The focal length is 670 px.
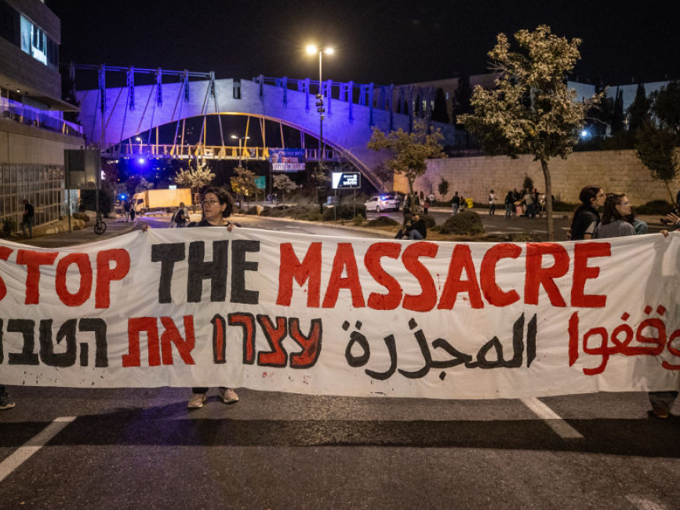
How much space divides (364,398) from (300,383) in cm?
106

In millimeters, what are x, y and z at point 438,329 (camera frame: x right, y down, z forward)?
(769, 582, 5305)

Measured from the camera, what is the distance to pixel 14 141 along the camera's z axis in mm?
32984

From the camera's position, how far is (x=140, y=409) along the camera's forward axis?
5805mm

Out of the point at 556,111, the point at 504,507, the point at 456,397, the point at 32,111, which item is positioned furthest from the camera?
the point at 32,111

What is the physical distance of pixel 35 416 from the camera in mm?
5587

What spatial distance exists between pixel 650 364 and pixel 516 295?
1171mm

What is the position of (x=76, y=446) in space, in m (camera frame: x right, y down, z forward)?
(-1.93, 1.40, 4.87)

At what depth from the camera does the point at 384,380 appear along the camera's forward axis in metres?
5.24

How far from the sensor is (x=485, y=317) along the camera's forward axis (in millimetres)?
5341

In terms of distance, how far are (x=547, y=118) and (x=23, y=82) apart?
30.5 m

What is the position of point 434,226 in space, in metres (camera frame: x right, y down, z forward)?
(4.48, -1.35, 31.90)

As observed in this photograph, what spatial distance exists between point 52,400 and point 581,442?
4532mm

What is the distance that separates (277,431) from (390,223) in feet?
103

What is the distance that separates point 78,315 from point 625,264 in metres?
4.47

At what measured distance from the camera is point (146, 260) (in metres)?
5.59

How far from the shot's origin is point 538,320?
17.6 feet

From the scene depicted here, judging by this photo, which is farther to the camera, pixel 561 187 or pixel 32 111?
pixel 561 187

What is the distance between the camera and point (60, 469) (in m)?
4.43

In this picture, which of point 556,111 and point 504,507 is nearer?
point 504,507

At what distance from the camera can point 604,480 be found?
14.2 ft

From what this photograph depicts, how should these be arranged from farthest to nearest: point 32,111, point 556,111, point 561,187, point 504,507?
point 561,187
point 32,111
point 556,111
point 504,507

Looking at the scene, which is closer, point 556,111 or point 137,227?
point 556,111
